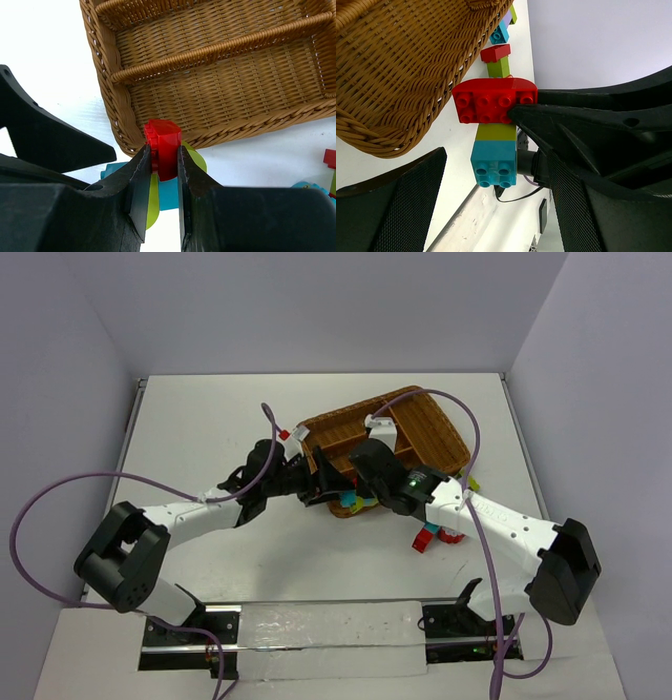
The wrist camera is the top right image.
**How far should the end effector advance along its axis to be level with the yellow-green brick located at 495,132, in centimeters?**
1.7 centimetres

